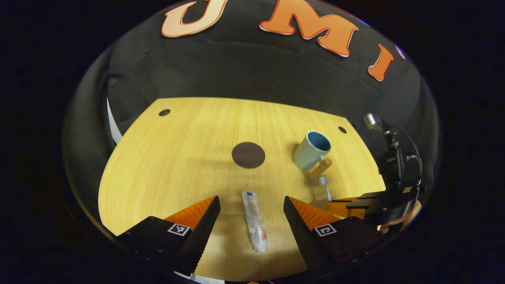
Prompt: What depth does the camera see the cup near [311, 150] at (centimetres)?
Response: Around 26.0 cm.

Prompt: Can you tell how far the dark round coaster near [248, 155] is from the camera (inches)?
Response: The camera is 13.0 in from the dark round coaster near [248, 155].

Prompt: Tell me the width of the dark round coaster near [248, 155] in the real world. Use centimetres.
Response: Approximately 8.9 cm.

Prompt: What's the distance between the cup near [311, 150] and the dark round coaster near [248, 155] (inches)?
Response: Around 6.3 in.

